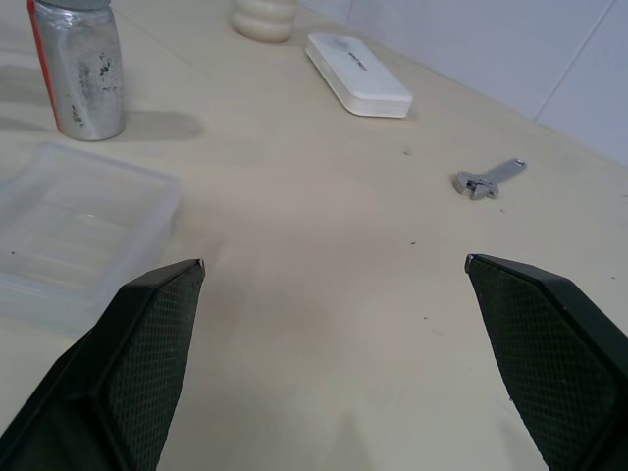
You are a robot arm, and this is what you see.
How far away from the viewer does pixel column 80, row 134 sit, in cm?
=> 27.5
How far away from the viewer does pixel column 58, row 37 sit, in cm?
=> 22.9
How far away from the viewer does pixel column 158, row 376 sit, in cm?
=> 7.1
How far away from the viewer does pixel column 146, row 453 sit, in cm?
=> 6.7
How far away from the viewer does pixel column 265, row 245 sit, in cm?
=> 24.6
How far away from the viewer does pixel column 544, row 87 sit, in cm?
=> 52.6
